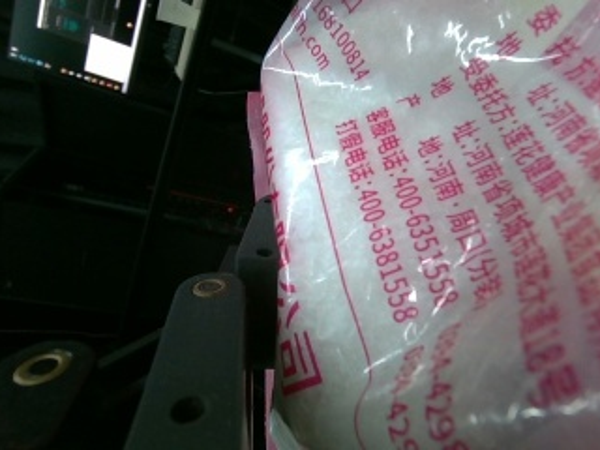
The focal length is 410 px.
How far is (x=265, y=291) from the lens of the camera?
0.280 ft

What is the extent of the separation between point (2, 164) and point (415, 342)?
2.293 metres

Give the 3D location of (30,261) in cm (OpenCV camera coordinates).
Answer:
(-94.3, 12.9, 149.2)

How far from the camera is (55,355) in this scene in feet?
0.206

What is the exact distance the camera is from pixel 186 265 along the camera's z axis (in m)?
1.488

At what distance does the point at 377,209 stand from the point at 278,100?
0.042m

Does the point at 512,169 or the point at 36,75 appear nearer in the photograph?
the point at 512,169

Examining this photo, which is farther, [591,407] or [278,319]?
[278,319]

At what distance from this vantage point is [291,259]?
0.084 meters

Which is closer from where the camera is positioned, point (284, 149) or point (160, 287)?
point (284, 149)

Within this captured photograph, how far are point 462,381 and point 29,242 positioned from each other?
1.705 m

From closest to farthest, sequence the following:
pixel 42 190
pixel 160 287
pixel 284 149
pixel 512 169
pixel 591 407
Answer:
pixel 591 407 < pixel 512 169 < pixel 284 149 < pixel 160 287 < pixel 42 190

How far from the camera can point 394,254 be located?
7.6cm

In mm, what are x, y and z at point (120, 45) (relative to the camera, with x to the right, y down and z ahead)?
(-669, -673, 1570)

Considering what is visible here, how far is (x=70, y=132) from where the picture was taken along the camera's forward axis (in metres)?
1.742

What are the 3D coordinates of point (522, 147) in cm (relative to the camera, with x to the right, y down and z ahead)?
(4.4, -1.5, 7.7)

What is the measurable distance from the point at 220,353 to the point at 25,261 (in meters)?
1.715

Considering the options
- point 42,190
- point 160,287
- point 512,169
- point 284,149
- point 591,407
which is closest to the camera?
point 591,407

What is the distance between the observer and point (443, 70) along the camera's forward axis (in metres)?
0.091

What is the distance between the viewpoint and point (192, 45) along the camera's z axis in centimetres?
112.6

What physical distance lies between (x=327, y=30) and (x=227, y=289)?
68 millimetres

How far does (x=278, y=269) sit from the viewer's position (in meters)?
0.086
